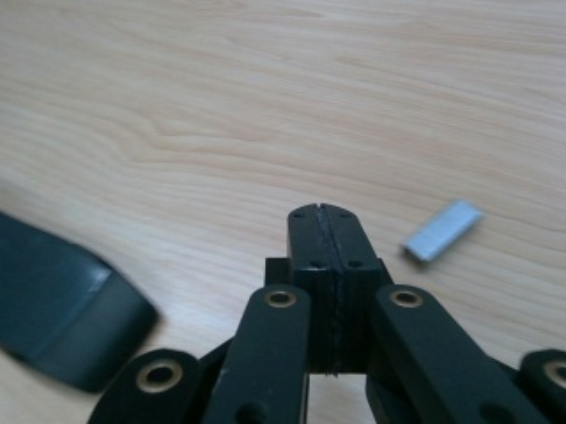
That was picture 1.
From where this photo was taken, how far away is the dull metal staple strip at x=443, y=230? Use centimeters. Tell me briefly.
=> 16.0 cm from the camera.
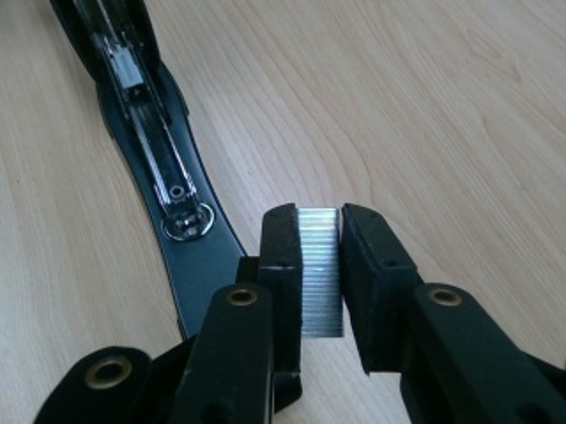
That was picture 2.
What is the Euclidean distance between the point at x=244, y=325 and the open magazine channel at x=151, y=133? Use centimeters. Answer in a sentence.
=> The distance is about 18.4 cm.
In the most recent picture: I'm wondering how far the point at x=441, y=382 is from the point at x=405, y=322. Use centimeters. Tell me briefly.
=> About 1.7 cm apart.
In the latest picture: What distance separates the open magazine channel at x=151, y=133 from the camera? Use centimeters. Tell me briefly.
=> Depth: 22.1 cm.
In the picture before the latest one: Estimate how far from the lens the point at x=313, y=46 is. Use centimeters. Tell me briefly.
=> 27.6 cm from the camera.
